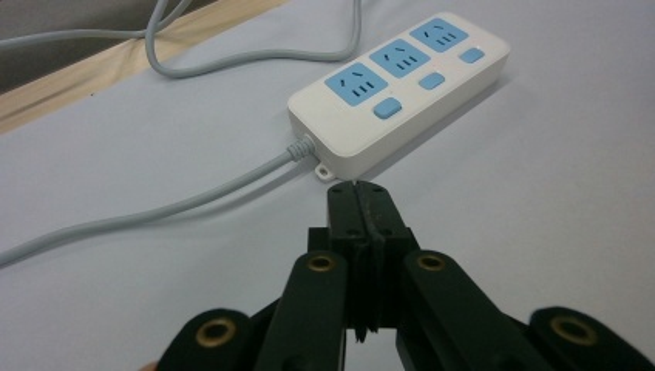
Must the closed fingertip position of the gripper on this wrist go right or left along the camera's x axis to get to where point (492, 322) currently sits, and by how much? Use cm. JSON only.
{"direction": "right", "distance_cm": 1.8}

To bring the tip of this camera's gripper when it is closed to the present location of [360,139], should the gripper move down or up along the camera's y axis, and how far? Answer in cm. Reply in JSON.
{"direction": "up", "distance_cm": 3.7}

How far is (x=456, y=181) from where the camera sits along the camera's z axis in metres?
0.227

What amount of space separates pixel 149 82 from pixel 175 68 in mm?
27

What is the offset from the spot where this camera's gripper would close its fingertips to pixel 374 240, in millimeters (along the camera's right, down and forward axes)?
(2, 6, -33)

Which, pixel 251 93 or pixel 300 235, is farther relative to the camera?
pixel 251 93

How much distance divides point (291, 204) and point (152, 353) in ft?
0.376

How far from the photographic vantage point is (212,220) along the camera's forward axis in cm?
22.3

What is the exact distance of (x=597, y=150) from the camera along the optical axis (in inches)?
9.22

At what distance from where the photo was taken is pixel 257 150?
0.824ft

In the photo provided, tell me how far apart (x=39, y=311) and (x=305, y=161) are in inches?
7.32

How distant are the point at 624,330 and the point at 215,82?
327 mm

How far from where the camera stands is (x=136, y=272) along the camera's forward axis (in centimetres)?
20.6

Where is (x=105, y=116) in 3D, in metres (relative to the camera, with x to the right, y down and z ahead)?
(-0.189, -0.059, 0.284)

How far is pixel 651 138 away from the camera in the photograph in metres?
0.237

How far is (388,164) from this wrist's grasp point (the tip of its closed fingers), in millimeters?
130

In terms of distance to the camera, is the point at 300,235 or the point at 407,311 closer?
the point at 407,311

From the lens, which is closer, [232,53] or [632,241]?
[632,241]

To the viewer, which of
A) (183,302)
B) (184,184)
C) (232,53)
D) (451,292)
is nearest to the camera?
(451,292)

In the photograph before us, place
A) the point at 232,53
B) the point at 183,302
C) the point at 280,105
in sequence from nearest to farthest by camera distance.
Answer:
the point at 183,302 → the point at 280,105 → the point at 232,53

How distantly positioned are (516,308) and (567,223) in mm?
68

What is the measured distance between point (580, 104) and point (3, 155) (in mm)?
458

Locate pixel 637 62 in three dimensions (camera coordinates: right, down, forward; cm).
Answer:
(26.0, -10.4, 28.0)

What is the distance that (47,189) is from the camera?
246 millimetres

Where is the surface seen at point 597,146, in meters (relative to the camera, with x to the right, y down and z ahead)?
(0.192, -0.028, 0.236)

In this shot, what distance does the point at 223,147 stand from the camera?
0.255 m

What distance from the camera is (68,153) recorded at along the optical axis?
0.865 feet
